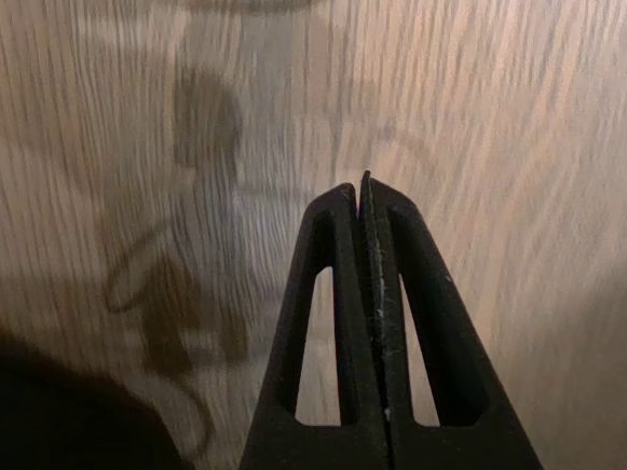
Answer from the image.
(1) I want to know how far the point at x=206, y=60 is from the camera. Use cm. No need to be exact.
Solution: 41cm
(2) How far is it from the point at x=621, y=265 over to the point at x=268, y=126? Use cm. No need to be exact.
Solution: 26cm
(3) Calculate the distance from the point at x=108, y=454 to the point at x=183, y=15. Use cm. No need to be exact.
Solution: 31cm
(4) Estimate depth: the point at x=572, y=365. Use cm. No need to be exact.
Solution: 54cm
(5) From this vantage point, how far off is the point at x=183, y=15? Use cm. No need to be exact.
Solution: 39cm
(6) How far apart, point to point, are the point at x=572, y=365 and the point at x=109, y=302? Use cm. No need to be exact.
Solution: 36cm
